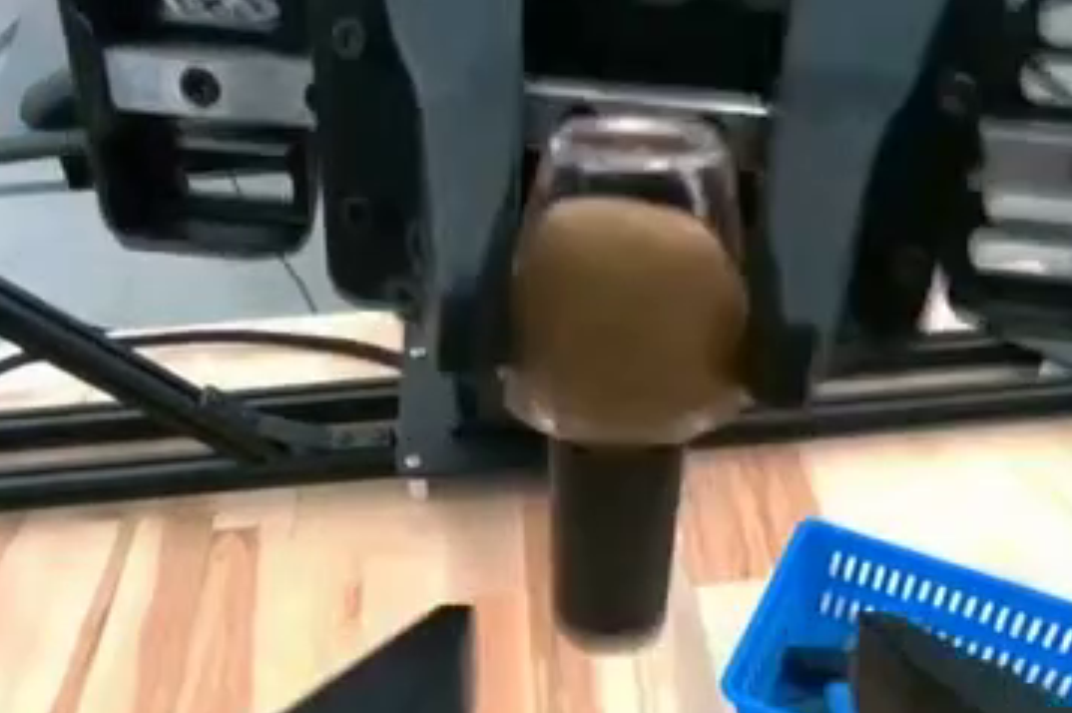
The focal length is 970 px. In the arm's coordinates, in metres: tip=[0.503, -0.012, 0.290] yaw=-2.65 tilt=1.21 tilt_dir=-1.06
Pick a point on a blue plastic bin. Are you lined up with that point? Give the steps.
Blue plastic bin: pixel (1004, 636)
Going straight down, the gripper lands: below the picture
Error right in the picture ≈ 0.173 m
Error up in the picture ≈ 0.215 m
Picture right, in the arm's axes = (cos(yaw), sin(yaw)) = (cos(-2.65), sin(-2.65)) = (-0.882, -0.472)
Picture up, in the arm's axes = (-sin(yaw), cos(yaw)) = (0.472, -0.882)
Move = error right · picture right + error up · picture up = 0.173 · (-0.882, -0.472) + 0.215 · (0.472, -0.882) = (-0.051, -0.271) m
Goal = tip + move = (0.503, -0.012) + (-0.051, -0.271) = (0.452, -0.283) m
Distance to move = √((-0.051)² + (-0.271)²) = 0.276 m
Lined up (within 0.02 m)? 0.276 ≥ 0.02, so no
